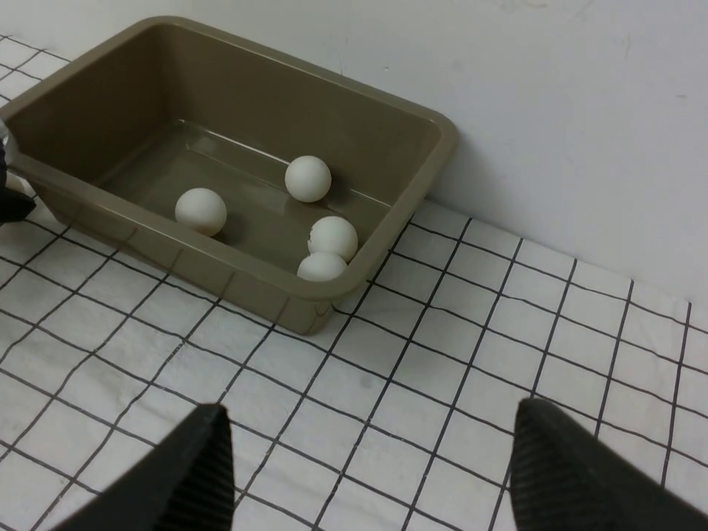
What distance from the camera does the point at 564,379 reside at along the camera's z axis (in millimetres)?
490

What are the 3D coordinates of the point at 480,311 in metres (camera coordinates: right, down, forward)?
(0.100, 0.036, 0.527)

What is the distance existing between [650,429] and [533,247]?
18.1cm

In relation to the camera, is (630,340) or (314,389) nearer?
(314,389)

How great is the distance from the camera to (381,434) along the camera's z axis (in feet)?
1.456

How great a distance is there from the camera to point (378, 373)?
1.565 ft

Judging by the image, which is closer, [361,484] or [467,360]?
[361,484]

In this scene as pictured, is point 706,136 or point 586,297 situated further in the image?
point 586,297

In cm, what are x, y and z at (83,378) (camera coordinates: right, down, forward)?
(-18.1, 7.6, 44.8)

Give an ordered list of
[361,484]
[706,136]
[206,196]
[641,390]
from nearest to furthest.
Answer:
[361,484] < [706,136] < [641,390] < [206,196]

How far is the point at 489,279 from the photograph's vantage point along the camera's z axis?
1.806 feet

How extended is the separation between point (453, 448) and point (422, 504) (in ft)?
0.149

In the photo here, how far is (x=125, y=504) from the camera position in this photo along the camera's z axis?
0.082 metres

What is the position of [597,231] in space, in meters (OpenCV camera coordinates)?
(0.199, -0.028, 0.552)

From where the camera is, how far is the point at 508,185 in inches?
22.16

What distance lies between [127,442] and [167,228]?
13.8 cm

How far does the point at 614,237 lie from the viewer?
0.547m

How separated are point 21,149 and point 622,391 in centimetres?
47.8

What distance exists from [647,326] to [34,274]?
1.561 feet

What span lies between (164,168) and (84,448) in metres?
0.274

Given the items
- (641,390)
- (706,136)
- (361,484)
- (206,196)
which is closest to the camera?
(361,484)

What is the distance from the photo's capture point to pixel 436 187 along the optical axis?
598mm

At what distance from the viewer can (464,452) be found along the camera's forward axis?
1.449ft
